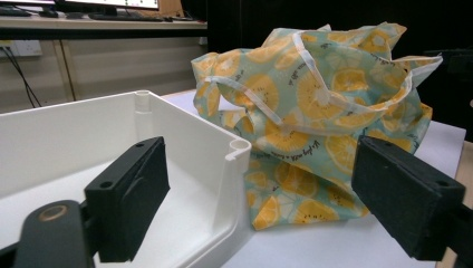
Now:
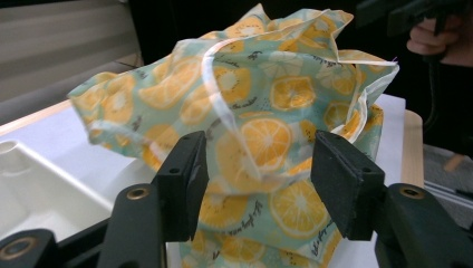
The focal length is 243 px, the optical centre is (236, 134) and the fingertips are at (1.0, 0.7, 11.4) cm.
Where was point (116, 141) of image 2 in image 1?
[219, 90]
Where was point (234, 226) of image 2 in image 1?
[297, 152]
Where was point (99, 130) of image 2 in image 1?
[210, 81]
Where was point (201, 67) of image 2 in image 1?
[292, 39]
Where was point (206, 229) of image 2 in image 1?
[275, 152]
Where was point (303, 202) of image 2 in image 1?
[352, 150]
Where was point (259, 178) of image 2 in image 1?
[327, 100]
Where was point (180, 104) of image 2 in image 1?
[276, 57]
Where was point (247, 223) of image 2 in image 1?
[307, 152]
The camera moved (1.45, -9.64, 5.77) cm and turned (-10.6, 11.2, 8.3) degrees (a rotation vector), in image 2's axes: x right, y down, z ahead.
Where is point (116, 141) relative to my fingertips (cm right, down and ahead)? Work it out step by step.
Same point in image 1: (219, 90)
Lens distortion: small
With the camera's turn undone = (219, 90) rotated by (10.6, -11.2, -8.3) degrees = (157, 46)
Shift in y = 46 - 141 = -95 px
Pixels from centre = 46 - 134 = -88 px
Depth = (focal length * move down - pixels from centre * move ahead) / shift = (243 * (-9.64) - (-88) * 5.77) / (-95) = (-2342.52 - (-507.76)) / (-95) = -1834.76 / (-95) = 19.3 cm
Right of the camera = (x - centre x) * depth / focal length = (116 - 236) * 19.3 / 243 = -9.5 cm
Down from the camera = (y - centre y) * depth / focal length = (141 - 134) * 19.3 / 243 = 0.6 cm
From the fingertips = (right, down, depth) - fingertips = (-9.5, 0.6, 19.3) - (1.0, 0.7, 11.4) = (-10.5, -0.1, 7.9) cm
Between the fingers? no
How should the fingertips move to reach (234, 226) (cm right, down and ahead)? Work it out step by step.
Same point in image 1: (297, 152)
Lens distortion: small
With the camera's turn undone = (297, 152) rotated by (10.6, -11.2, -8.3) degrees = (247, 102)
Shift in y = 102 - 226 = -124 px
Pixels from centre = 102 - 134 = -32 px
Depth = (focal length * move down - pixels from centre * move ahead) / shift = (243 * (-9.64) - (-32) * 5.77) / (-124) = (-2342.52 - (-184.64)) / (-124) = -2157.88 / (-124) = 17.4 cm
Right of the camera = (x - centre x) * depth / focal length = (234 - 236) * 17.4 / 243 = -0.1 cm
Down from the camera = (y - centre y) * depth / focal length = (226 - 134) * 17.4 / 243 = 6.6 cm
From the fingertips = (right, down, depth) - fingertips = (-0.1, 6.6, 17.4) - (1.0, 0.7, 11.4) = (-1.1, 5.9, 6.0) cm
Between the fingers? no
